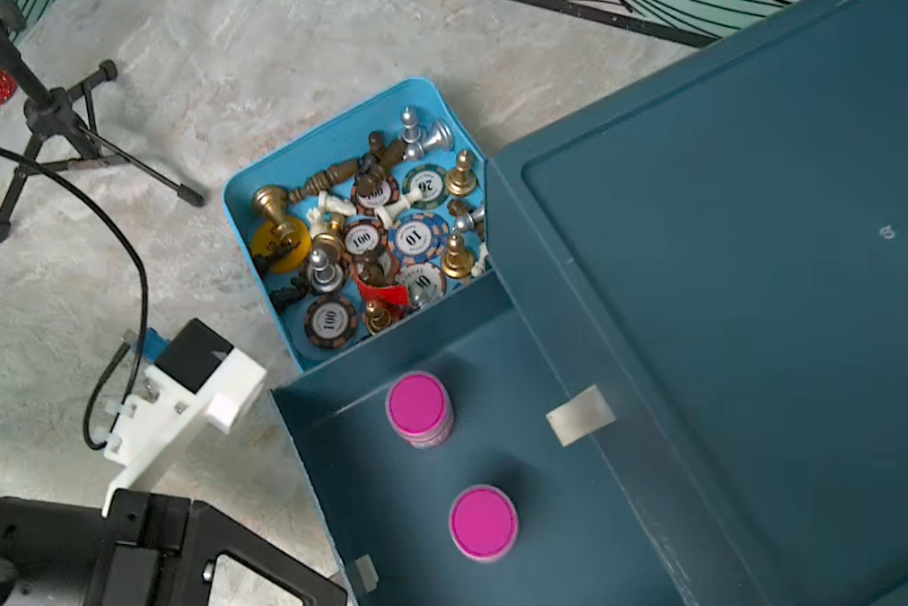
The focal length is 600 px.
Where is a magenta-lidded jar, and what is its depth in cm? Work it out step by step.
Position in the image: (419, 406)
Edge pixels: (403, 377), (437, 444)
Apparent size = √((437 - 403)² + (444 - 377)²) = 75 px
Actual size ≈ 4.1 cm
Depth = focal length · actual size / apparent size = 600 · 4.1 / 75 = 32.8 cm
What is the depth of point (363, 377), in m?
0.376
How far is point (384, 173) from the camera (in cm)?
48.1
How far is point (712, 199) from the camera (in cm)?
21.2
